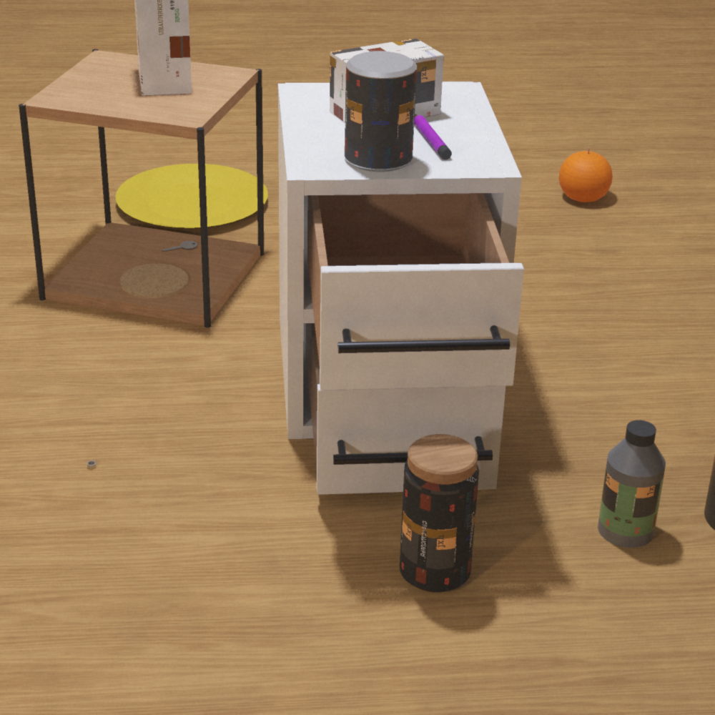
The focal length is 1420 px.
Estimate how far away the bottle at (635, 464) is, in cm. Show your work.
Physical size ≈ 14.0 cm
Opposite edges: (623, 546), (642, 420)
Size in pixels = √((642 − 623)² + (546 − 420)²) = 127 px
Depth = focal length × physical size / size in pixels = 1420 × 14.0 / 127 = 156.5 cm
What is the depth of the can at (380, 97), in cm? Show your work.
Physical size ≈ 12.6 cm
Opposite edges: (377, 171), (382, 51)
Size in pixels = √((382 − 377)² + (171 − 51)²) = 120 px
Depth = focal length × physical size / size in pixels = 1420 × 12.6 / 120 = 149.1 cm
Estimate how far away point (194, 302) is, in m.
1.896
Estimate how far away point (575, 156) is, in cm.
220.0
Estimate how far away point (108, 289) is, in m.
1.921
